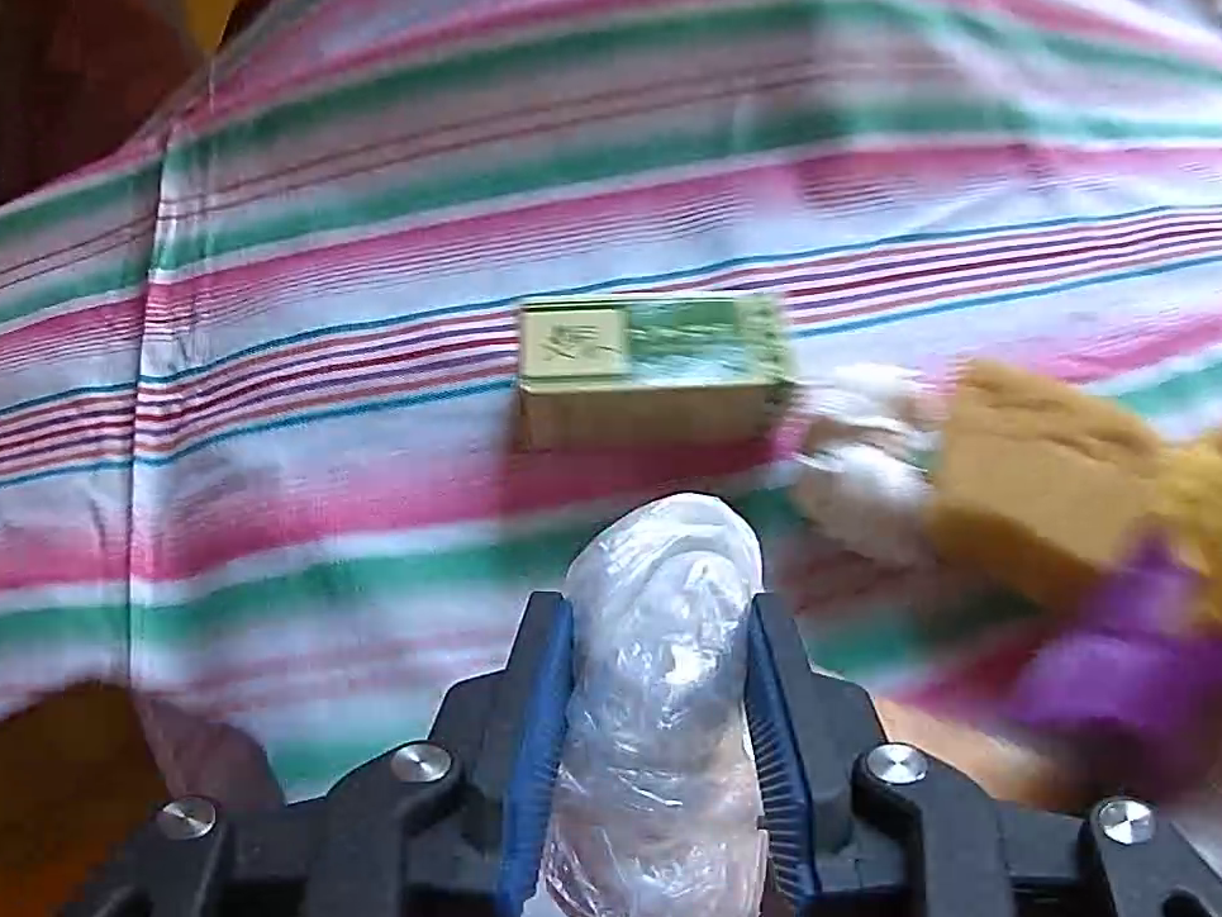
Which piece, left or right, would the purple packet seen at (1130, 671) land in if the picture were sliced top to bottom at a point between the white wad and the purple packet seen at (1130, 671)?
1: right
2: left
1
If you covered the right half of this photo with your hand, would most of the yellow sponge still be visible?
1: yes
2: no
2
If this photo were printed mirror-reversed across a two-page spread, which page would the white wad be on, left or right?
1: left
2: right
1
